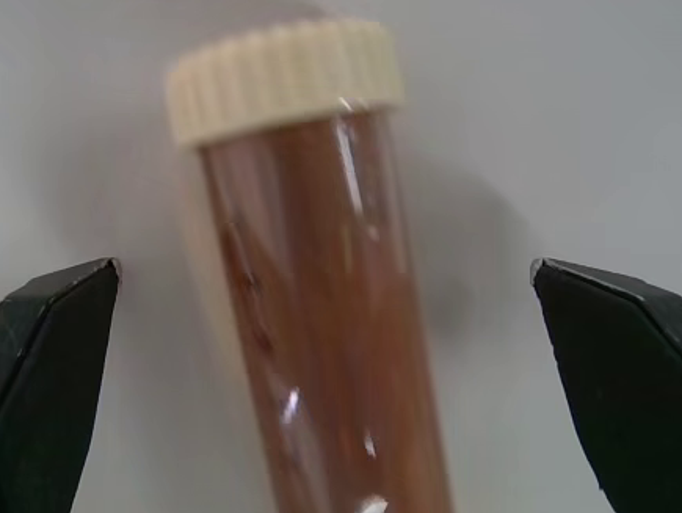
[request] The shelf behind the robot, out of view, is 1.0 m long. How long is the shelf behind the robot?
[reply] 1.0 m long
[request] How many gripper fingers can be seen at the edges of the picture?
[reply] Two gripper fingers can be seen.
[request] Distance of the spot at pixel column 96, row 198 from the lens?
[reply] approx. 10.4 centimeters
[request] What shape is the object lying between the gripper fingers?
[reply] It is a long cylinder.
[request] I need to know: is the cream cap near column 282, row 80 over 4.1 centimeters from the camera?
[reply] yes
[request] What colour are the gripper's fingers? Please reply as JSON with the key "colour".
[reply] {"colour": "black"}
